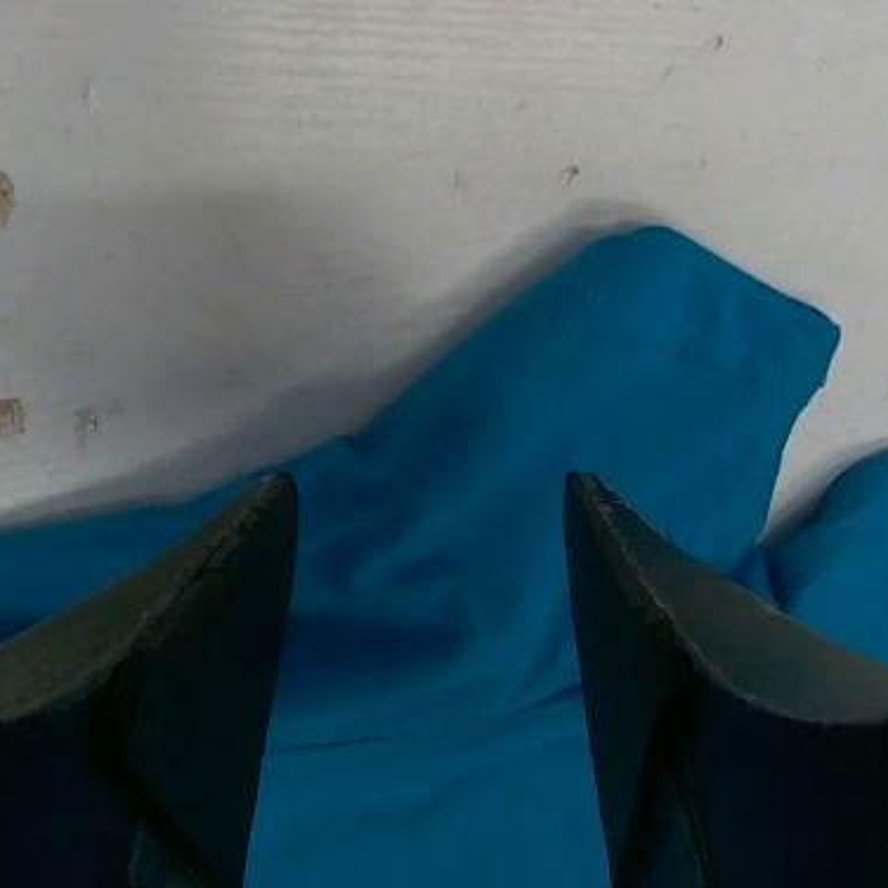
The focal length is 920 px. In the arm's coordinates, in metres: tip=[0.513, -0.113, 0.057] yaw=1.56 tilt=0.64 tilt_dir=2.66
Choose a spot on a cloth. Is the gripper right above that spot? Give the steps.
Cloth: pixel (428, 735)
Spot straight below the gripper: (376, 397)
Error right in the picture: about 0.009 m
Error up in the picture: about -0.082 m
Picture right, in the arm's axes = (cos(yaw), sin(yaw)) = (cos(1.56), sin(1.56)) = (0.011, 1.000)
Picture up, in the arm's axes = (-sin(yaw), cos(yaw)) = (-1.000, 0.011)
Move = error right * picture right + error up * picture up = 0.009 * (0.011, 1.000) + (-0.082) * (-1.000, 0.011) = (0.082, 0.008) m
Target = tip + move = (0.513, -0.113) + (0.082, 0.008) = (0.595, -0.105) m
Distance to move = sqrt(0.082^2 + 0.008^2) = 0.082 m
Lined up (within 0.02 m)? 0.082 >= 0.02, so no
